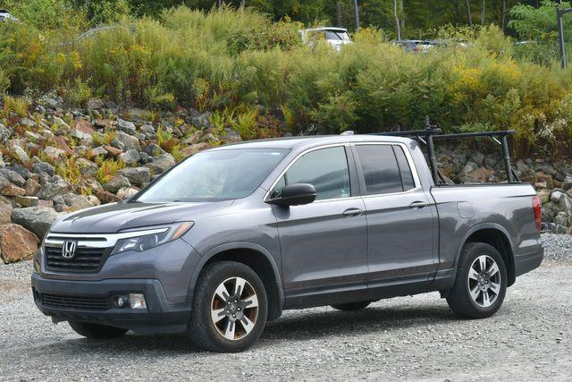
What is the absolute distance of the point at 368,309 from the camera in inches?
450

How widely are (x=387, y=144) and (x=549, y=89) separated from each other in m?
13.9

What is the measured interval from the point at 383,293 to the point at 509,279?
1907mm

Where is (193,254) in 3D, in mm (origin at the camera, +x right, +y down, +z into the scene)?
(-691, 474, 7996)

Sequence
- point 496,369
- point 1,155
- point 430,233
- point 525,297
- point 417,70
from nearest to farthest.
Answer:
point 496,369 → point 430,233 → point 525,297 → point 1,155 → point 417,70

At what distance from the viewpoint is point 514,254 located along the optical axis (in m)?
10.6

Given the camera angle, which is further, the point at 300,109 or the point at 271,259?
the point at 300,109

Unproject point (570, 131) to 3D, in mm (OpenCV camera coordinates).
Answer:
(5951, -1233, 22391)

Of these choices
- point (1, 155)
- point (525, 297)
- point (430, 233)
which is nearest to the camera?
point (430, 233)

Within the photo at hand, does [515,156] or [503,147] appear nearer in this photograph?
[503,147]

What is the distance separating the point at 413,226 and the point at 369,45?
1486cm

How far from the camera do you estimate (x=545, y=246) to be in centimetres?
1752

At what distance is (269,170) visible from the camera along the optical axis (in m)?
8.85

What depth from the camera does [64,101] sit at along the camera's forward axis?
68.3ft

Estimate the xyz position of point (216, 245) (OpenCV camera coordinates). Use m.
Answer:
(-0.53, 0.41, 8.13)

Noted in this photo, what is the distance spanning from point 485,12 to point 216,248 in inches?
2519

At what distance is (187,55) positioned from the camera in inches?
889

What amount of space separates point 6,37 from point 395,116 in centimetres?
797

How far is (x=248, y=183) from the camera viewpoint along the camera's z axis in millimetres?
8781

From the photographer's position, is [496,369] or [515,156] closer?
[496,369]

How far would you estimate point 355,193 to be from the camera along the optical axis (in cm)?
928

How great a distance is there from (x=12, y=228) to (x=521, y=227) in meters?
8.30

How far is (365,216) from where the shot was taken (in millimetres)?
9195
